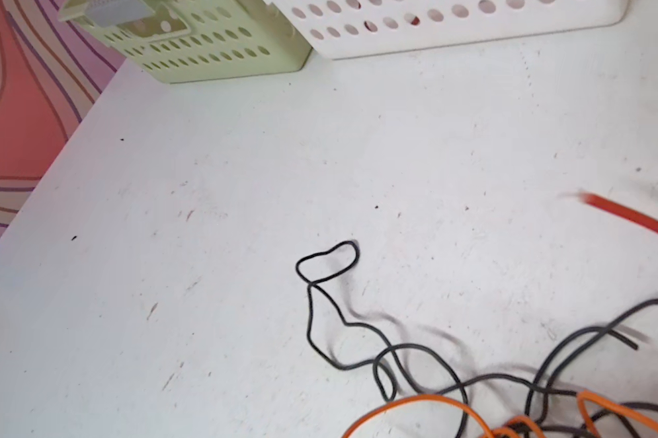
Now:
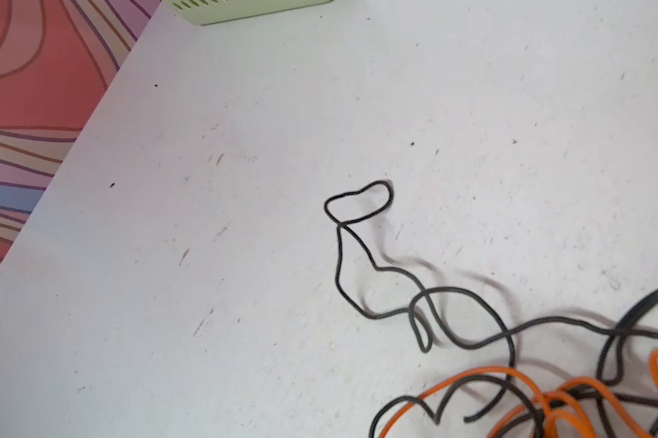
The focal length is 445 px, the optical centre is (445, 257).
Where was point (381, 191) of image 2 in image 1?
[348, 251]
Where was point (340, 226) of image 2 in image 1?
[310, 285]
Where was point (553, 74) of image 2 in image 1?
[498, 150]
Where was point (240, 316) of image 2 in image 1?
[210, 370]
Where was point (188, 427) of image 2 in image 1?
out of view
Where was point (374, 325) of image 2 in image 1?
[343, 375]
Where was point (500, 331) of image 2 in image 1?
[455, 384]
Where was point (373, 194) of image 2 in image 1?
[340, 254]
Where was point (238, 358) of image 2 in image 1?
[208, 411]
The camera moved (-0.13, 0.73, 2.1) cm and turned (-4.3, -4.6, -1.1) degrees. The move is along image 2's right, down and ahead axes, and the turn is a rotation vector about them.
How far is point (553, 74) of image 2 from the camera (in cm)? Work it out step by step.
In image 1: (498, 150)
Lens distortion: small, but non-square pixels can throw off triangulation
Depth by eye ≈ 17.5 cm
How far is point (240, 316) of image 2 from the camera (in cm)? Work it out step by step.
In image 1: (210, 370)
Lens distortion: small, but non-square pixels can throw off triangulation
Depth by eye ≈ 22.3 cm
